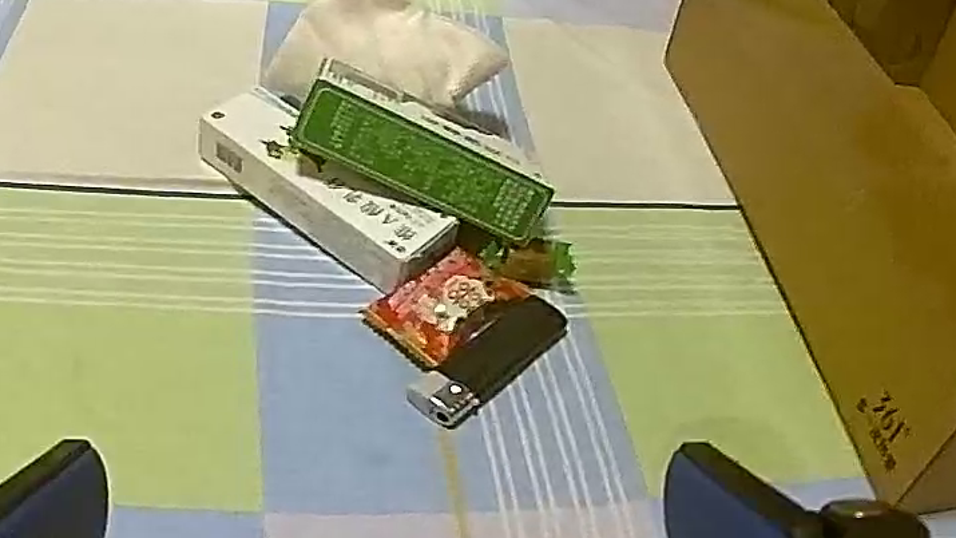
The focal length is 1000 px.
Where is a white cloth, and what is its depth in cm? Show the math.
Location: (365, 24)
Edge pixels: (290, 33), (494, 42)
Size in the image = sqrt((494 - 290)^2 + (42 - 33)^2) = 204 px
True size ≈ 10.1 cm
Depth = focal length * true size / size in the image = 1000 * 10.1 / 204 = 49.5 cm
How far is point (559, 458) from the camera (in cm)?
37.5
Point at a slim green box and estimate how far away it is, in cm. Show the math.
Location: (350, 121)
Edge pixels: (305, 100), (546, 207)
Size in the image = sqrt((546 - 305)^2 + (207 - 100)^2) = 264 px
True size ≈ 11.4 cm
Depth = focal length * true size / size in the image = 1000 * 11.4 / 264 = 43.2 cm
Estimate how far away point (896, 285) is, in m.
0.368
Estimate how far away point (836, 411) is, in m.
0.410
